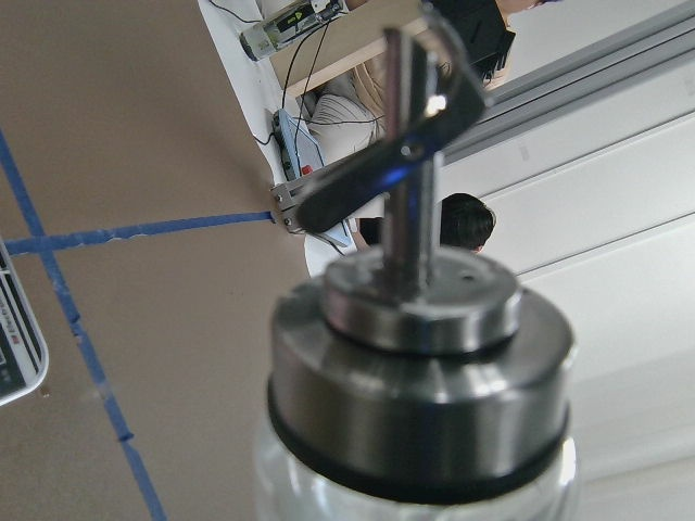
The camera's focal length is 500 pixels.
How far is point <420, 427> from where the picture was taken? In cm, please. 13.9 cm
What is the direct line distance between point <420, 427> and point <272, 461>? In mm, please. 69 mm
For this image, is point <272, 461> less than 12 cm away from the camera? no
